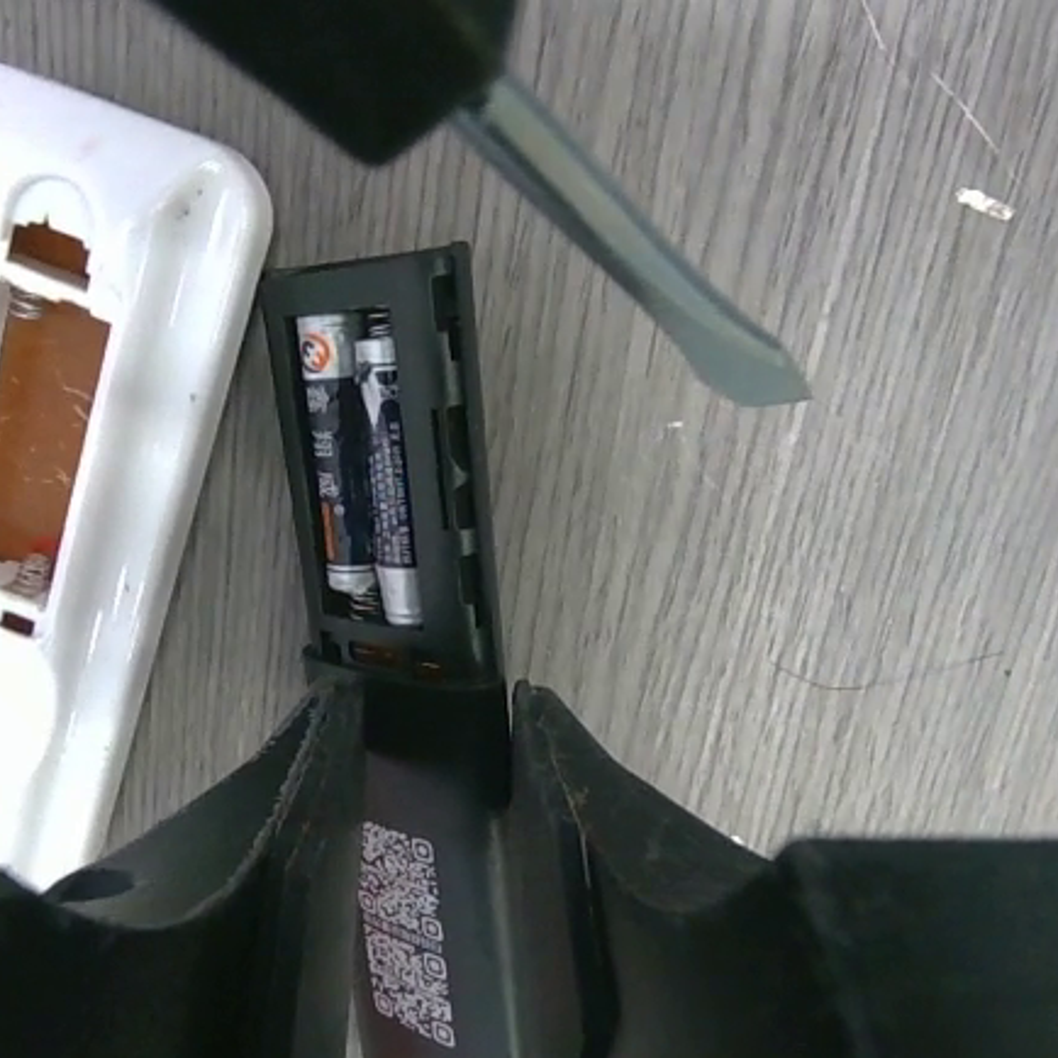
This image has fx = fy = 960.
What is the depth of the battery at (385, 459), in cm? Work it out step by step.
Actual size ≈ 4.5 cm
Endpoints: (371, 313), (402, 626)
Size in pixels = sqrt((402 - 371)^2 + (626 - 313)^2) = 315 px
Distance from the camera = focal length * actual size / size in pixels = 960 * 4.5 / 315 = 13.7 cm
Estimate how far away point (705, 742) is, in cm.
16.7
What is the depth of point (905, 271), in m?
0.14
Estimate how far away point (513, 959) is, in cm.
15.0
